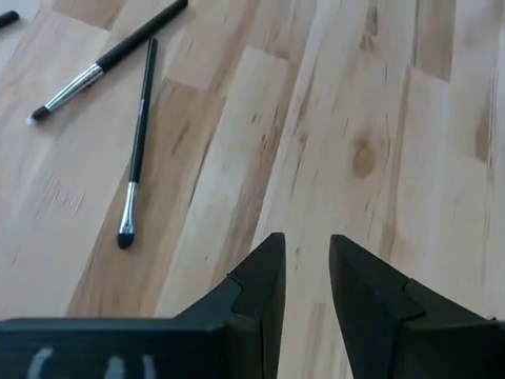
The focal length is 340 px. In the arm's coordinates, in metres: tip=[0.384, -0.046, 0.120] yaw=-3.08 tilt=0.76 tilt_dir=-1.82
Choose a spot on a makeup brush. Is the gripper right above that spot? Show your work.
Makeup brush: at (126, 232)
Going straight down, the gripper lands at: (248, 285)
Error right in the image ~ -0.074 m
Error up in the image ~ 0.028 m
Image right, in the arm's axes = (cos(yaw), sin(yaw)) = (cos(-3.08), sin(-3.08)) = (-0.998, -0.062)
Image up, in the arm's axes = (-sin(yaw), cos(yaw)) = (0.062, -0.998)
Move = error right * image right + error up * image up = -0.074 * (-0.998, -0.062) + 0.028 * (0.062, -0.998) = (0.076, -0.023) m
Goal = tip + move = (0.384, -0.046) + (0.076, -0.023) = (0.460, -0.069) m
Distance to move = sqrt(0.076**2 + (-0.023)**2) = 0.079 m
Lined up (within 0.02 m)? 0.079 >= 0.02, so no
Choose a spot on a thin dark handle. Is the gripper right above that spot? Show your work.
Thin dark handle: at (126, 46)
Going straight down, the gripper lands at: (248, 285)
Error right in the image ~ -0.091 m
Error up in the image ~ 0.150 m
Image right, in the arm's axes = (cos(yaw), sin(yaw)) = (cos(-3.08), sin(-3.08)) = (-0.998, -0.062)
Image up, in the arm's axes = (-sin(yaw), cos(yaw)) = (0.062, -0.998)
Move = error right * image right + error up * image up = -0.091 * (-0.998, -0.062) + 0.150 * (0.062, -0.998) = (0.100, -0.144) m
Goal = tip + move = (0.384, -0.046) + (0.100, -0.144) = (0.484, -0.190) m
Distance to move = sqrt(0.100**2 + (-0.144)**2) = 0.175 m
Lined up (within 0.02 m)? 0.175 >= 0.02, so no
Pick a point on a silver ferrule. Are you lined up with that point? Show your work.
Silver ferrule: at (94, 72)
Going straight down, the gripper lands at: (248, 285)
Error right in the image ~ -0.107 m
Error up in the image ~ 0.128 m
Image right, in the arm's axes = (cos(yaw), sin(yaw)) = (cos(-3.08), sin(-3.08)) = (-0.998, -0.062)
Image up, in the arm's axes = (-sin(yaw), cos(yaw)) = (0.062, -0.998)
Move = error right * image right + error up * image up = -0.107 * (-0.998, -0.062) + 0.128 * (0.062, -0.998) = (0.115, -0.121) m
Goal = tip + move = (0.384, -0.046) + (0.115, -0.121) = (0.499, -0.167) m
Distance to move = sqrt(0.115**2 + (-0.121)**2) = 0.167 m
Lined up (within 0.02 m)? 0.167 >= 0.02, so no
